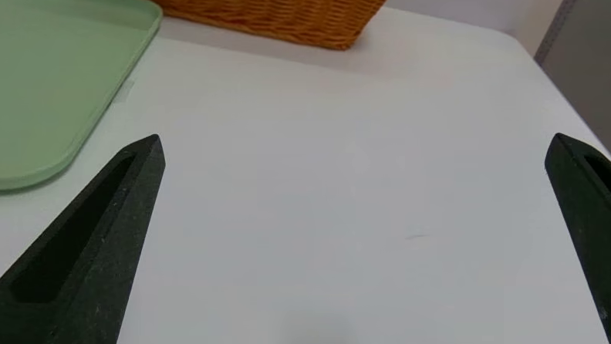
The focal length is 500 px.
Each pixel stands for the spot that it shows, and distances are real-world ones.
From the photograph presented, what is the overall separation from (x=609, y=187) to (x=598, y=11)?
87.7cm

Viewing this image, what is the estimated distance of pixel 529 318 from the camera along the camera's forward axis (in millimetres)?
262

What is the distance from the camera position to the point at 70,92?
0.336 m

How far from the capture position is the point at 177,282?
0.778 feet

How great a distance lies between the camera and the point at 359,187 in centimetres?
32.2

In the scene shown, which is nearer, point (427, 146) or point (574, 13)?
point (427, 146)

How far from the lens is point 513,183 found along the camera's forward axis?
360 mm

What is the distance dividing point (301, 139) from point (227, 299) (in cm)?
14.8

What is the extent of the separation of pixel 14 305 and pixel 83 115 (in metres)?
0.273

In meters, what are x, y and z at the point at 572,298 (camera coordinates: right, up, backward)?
(0.151, -0.071, -0.280)

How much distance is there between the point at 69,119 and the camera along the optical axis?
0.314 metres

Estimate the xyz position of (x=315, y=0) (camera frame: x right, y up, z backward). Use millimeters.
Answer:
(8, 149, -435)

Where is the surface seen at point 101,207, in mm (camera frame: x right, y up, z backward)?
(-39, -7, -95)

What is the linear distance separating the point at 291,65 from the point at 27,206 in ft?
0.823

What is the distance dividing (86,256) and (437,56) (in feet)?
1.622

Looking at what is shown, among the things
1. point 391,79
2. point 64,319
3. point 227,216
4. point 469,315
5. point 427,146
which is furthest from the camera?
point 391,79

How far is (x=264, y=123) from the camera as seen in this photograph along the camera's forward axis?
35.9 cm

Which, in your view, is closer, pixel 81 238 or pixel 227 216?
pixel 81 238

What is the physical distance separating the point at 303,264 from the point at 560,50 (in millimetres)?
822

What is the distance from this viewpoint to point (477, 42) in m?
0.583

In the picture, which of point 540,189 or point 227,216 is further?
point 540,189

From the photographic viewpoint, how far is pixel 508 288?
27.6 centimetres

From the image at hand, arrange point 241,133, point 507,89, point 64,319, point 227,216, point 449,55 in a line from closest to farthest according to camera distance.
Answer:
point 64,319, point 227,216, point 241,133, point 507,89, point 449,55
